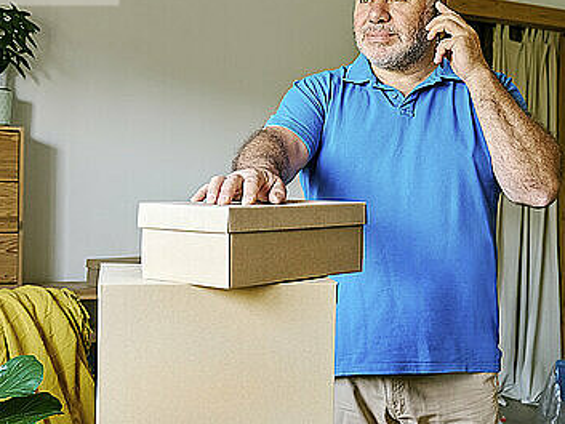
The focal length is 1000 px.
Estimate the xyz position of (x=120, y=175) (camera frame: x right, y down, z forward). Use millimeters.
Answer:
(-673, -154, 4235)

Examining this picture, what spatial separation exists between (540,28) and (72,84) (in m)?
2.60

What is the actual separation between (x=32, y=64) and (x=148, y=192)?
70cm

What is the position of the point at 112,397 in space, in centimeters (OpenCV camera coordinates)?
(-22, 24, 133)

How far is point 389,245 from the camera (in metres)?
1.81

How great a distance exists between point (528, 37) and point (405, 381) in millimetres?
3958

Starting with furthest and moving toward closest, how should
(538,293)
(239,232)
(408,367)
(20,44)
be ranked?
(538,293)
(20,44)
(408,367)
(239,232)

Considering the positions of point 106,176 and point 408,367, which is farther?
point 106,176

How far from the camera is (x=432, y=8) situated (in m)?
1.86

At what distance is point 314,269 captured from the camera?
1411 millimetres

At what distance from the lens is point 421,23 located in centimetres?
185

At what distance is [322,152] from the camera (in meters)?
1.87

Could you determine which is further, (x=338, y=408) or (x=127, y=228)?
(x=127, y=228)

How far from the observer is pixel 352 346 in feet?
5.94

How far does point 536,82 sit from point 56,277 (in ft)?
9.26

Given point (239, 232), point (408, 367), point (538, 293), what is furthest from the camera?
point (538, 293)

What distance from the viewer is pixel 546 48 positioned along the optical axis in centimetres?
543

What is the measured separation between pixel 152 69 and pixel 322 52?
2.73 feet

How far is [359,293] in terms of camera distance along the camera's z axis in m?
1.81

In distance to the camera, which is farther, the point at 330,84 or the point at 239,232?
the point at 330,84

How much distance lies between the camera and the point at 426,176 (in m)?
1.80

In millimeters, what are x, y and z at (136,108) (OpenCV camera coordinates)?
(-610, -438, 4256)

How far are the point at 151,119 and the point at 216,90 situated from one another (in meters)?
0.33
